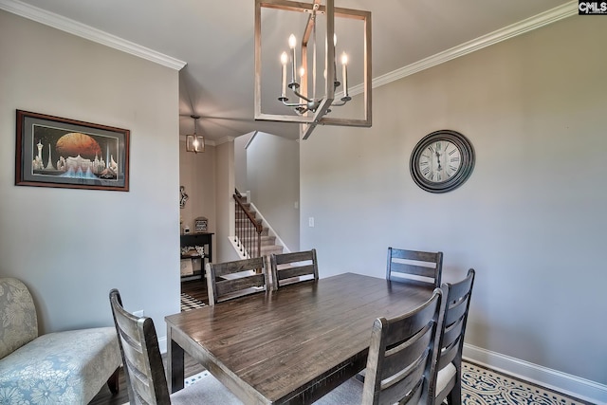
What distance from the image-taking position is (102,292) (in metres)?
2.27

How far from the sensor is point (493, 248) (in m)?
2.33

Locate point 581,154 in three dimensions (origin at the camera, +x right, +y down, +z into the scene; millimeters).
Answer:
(1924, -334, 1974)

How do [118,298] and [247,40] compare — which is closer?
[118,298]

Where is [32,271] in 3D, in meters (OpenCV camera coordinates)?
(-1.88, 0.48, 1.98)

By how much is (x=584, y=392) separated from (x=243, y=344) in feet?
7.79

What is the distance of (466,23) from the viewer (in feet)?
7.11

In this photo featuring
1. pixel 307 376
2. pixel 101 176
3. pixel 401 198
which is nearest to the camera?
pixel 307 376

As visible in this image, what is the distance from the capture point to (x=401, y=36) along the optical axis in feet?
7.61

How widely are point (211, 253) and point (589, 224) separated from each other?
5.23 metres

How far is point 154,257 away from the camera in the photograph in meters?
2.58

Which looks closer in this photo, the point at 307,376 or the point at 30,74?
the point at 307,376

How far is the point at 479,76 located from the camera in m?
2.43

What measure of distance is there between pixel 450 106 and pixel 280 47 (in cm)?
161

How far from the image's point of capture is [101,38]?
2268mm

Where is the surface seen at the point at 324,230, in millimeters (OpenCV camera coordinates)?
(271, 361, 3623)

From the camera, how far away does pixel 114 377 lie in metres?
2.01

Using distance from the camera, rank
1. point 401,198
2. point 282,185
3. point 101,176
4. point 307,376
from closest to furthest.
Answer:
point 307,376, point 101,176, point 401,198, point 282,185

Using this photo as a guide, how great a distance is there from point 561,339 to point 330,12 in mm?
2603

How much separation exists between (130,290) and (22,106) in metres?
1.55

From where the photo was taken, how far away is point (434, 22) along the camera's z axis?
7.06 feet

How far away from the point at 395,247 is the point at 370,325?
171cm

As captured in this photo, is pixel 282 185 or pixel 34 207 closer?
pixel 34 207
